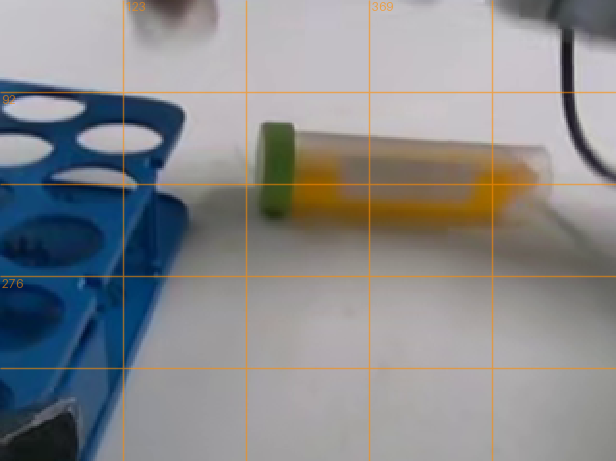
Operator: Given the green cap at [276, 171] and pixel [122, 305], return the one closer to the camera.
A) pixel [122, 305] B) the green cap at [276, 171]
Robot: A)
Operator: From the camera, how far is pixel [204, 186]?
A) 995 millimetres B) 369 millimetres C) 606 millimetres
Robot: B)
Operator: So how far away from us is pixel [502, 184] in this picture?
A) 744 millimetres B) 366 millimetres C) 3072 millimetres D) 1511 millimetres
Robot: B)
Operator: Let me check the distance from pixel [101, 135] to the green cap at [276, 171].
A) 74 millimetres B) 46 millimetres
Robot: A)
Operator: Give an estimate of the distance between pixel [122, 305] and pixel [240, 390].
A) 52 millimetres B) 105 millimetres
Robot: A)
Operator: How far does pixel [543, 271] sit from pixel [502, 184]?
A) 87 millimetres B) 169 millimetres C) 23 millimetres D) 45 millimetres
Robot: D)
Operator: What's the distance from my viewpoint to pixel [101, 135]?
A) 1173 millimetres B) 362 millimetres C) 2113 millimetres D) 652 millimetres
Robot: B)
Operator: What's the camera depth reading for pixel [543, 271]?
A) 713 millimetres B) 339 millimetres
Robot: B)
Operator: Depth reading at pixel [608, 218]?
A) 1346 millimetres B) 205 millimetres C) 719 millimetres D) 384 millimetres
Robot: D)
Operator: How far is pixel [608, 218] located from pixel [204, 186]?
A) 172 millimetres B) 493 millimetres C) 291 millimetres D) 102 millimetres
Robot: A)
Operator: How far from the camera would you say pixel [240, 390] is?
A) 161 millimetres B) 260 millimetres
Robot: B)
